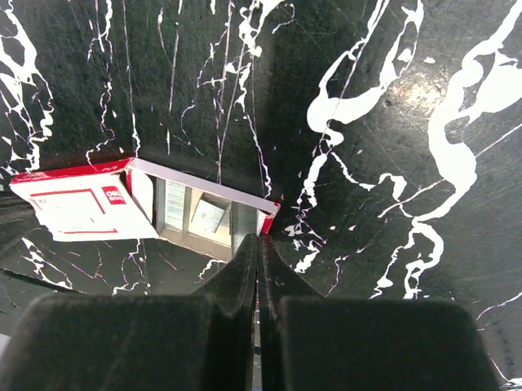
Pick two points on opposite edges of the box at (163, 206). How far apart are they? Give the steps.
Real size ≈ 12.6 cm
Endpoints: (11, 189), (272, 219)
Apparent size = sqrt((272 - 11)^2 + (219 - 189)^2) = 263 px
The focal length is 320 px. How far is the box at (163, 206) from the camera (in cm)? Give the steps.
Depth = focal length * real size / apparent size = 320 * 12.6 / 263 = 15.3 cm
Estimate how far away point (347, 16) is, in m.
0.092
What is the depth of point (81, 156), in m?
0.149
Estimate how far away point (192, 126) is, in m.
0.126
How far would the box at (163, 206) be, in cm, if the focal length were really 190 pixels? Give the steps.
Depth = focal length * real size / apparent size = 190 * 12.6 / 263 = 9.1 cm
